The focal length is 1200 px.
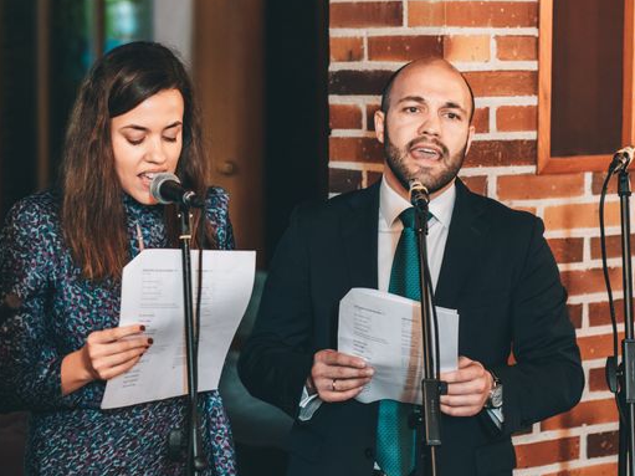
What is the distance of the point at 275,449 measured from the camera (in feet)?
14.0

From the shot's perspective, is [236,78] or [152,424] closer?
[152,424]

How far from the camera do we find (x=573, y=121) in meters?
3.06

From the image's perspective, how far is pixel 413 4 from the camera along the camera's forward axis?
113 inches

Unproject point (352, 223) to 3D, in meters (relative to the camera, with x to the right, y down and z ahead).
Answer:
(0.07, -0.03, 2.52)

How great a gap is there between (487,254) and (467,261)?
45 mm

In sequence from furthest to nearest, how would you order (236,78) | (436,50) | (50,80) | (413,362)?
(50,80)
(236,78)
(436,50)
(413,362)

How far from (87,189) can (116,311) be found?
244 millimetres

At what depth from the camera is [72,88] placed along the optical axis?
330 inches

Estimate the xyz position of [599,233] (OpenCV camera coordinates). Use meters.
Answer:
(0.72, -0.01, 3.08)

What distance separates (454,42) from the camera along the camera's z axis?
112 inches

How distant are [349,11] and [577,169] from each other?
2.28 ft

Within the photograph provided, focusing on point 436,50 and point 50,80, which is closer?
point 436,50

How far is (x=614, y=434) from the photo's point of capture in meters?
3.16

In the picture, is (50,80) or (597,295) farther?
(50,80)

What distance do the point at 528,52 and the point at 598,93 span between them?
0.82ft

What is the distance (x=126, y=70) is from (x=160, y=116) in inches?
4.5

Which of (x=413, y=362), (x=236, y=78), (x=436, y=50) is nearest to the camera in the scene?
(x=413, y=362)

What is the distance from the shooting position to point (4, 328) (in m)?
2.24

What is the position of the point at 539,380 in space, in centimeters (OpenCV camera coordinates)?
(45, 29, 241)

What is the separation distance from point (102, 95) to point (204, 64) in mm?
4808

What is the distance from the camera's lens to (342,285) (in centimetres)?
248

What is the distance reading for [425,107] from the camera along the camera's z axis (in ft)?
7.97
